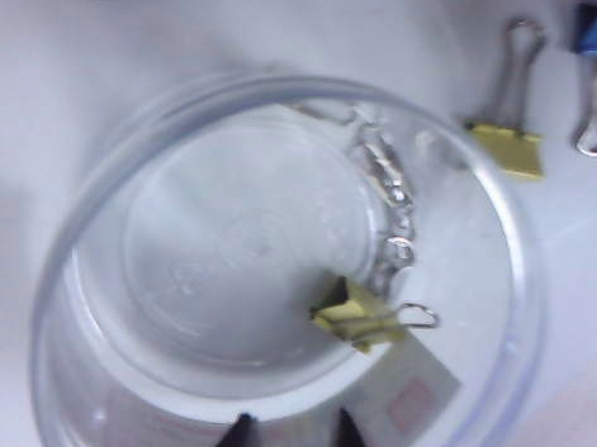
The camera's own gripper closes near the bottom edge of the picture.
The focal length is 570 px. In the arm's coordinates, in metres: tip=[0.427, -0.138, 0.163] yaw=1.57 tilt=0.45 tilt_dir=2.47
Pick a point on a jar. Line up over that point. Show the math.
Jar: pixel (282, 299)
Where the gripper would land: (246, 285)
Offset right in the picture ≈ 0.010 m
Offset up in the picture ≈ -0.006 m
Picture right, in the arm's axes = (cos(yaw), sin(yaw)) = (cos(1.57), sin(1.57)) = (0.001, 1.000)
Picture up, in the arm's axes = (-sin(yaw), cos(yaw)) = (-1.000, 0.001)
Move = offset right * picture right + offset up * picture up = 0.010 * (0.001, 1.000) + (-0.006) * (-1.000, 0.001) = (0.006, 0.010) m
Target = tip + move = (0.427, -0.138) + (0.006, 0.010) = (0.433, -0.128) m
Length of the move = sqrt(0.006^2 + 0.010^2) = 0.012 m
Already lined up (within 0.02 m)? 0.012 < 0.02, so yes
